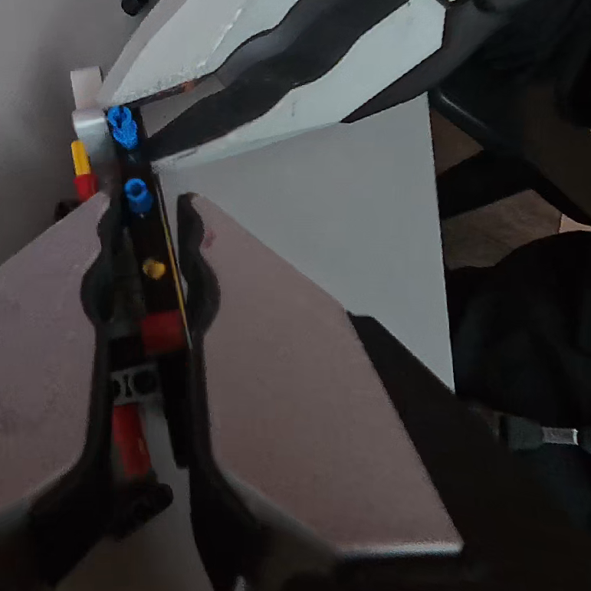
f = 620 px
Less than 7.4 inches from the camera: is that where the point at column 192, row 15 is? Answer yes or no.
Yes
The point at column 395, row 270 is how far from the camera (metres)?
0.310 metres
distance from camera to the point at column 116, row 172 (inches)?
5.7 inches
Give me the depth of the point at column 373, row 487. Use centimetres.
7.5 centimetres
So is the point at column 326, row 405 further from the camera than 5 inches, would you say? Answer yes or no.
No
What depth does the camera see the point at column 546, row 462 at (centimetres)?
36.2 centimetres
